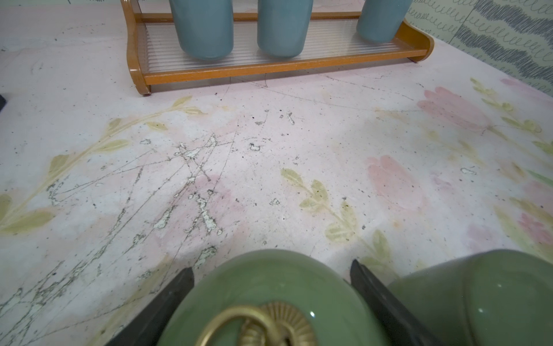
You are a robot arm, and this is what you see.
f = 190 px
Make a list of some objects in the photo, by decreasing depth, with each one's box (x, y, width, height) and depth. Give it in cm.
blue ceramic cup: [357, 0, 55, 43]; 34.4 cm
blue ceramic cup: [257, 0, 56, 58]; 25.7 cm
blue ceramic cup: [169, 0, 64, 60]; 23.6 cm

